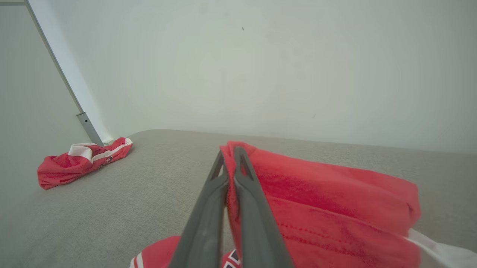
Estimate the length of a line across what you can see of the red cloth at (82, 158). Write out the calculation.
Real size ~ 6.7 cm
Endpoints: (76, 144), (89, 172)
Size in pixels = sqrt((89 - 76)**2 + (172 - 144)**2) = 31 px
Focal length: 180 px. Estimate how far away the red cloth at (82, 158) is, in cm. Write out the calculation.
Depth = focal length * real size / size in pixels = 180 * 6.7 / 31 = 38.9 cm
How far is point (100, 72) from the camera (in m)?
0.84
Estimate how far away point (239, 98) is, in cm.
59.5
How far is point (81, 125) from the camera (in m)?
0.95
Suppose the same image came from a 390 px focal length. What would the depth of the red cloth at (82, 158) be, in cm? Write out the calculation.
Depth = focal length * real size / size in pixels = 390 * 6.7 / 31 = 84.3 cm
